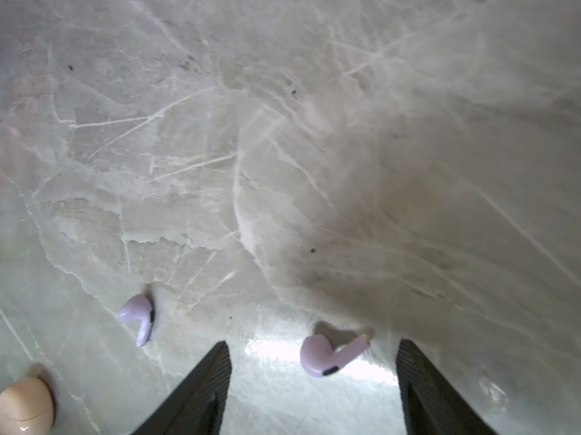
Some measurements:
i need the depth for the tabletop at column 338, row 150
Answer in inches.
4.5 inches
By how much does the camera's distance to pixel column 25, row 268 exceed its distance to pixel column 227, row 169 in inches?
3.6 inches
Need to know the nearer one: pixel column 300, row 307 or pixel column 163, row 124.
pixel column 300, row 307
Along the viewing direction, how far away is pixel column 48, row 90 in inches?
8.2 inches
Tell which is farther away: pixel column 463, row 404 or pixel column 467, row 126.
pixel column 467, row 126
